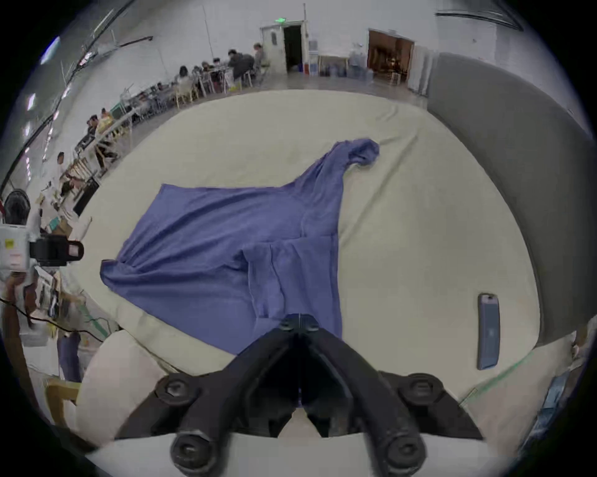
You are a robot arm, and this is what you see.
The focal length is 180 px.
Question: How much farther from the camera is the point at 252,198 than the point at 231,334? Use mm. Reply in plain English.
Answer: It's 138 mm deeper.

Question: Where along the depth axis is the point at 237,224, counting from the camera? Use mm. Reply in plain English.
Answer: Depth: 318 mm.

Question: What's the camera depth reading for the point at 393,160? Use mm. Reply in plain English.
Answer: The point at 393,160 sits about 425 mm away.

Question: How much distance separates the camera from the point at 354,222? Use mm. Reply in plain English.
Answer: Around 315 mm.

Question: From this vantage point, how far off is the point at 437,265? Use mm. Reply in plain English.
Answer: Maybe 261 mm.

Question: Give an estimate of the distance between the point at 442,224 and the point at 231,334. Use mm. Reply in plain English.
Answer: Roughly 457 mm in a straight line.

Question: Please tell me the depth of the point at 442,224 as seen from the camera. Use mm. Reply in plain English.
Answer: Around 306 mm.

